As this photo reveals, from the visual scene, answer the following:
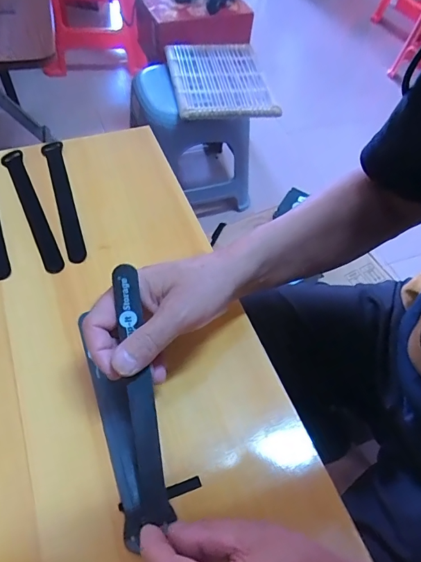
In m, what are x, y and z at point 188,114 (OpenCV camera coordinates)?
(-0.048, -0.359, 0.882)

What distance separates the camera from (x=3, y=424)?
0.31m

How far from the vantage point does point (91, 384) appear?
0.34m

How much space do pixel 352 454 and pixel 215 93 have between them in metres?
0.79

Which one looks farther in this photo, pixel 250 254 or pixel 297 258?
pixel 297 258

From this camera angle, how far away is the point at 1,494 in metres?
0.29

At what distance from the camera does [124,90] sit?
1648 millimetres

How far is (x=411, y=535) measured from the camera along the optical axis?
386 mm

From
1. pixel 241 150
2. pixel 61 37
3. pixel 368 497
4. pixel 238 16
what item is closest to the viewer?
pixel 368 497

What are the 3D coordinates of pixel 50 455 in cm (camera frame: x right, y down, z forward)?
(-12.2, 13.3, 31.1)

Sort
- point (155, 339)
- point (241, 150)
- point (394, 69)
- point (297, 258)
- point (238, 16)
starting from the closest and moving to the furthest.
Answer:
point (155, 339) < point (297, 258) < point (241, 150) < point (238, 16) < point (394, 69)

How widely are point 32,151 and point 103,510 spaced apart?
418 millimetres

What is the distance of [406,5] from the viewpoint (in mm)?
1929

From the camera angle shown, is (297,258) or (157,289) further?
(297,258)

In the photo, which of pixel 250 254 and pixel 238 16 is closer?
pixel 250 254

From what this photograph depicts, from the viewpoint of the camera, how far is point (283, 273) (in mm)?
381

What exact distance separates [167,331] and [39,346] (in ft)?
0.45

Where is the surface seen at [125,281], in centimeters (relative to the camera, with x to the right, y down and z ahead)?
(-6.2, 0.0, 30.1)

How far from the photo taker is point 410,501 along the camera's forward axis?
1.383 feet

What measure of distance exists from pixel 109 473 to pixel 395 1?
2347mm

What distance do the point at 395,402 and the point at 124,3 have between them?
65.95 inches

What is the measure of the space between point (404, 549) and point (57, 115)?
1591mm

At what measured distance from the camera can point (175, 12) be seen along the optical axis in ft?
3.57
